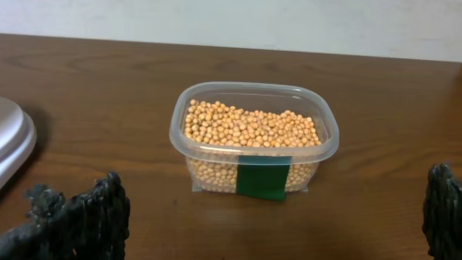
The green label at 263,171 vs the scale at 6,131, closer to tool tip? Answer in a sentence. That would be the green label.
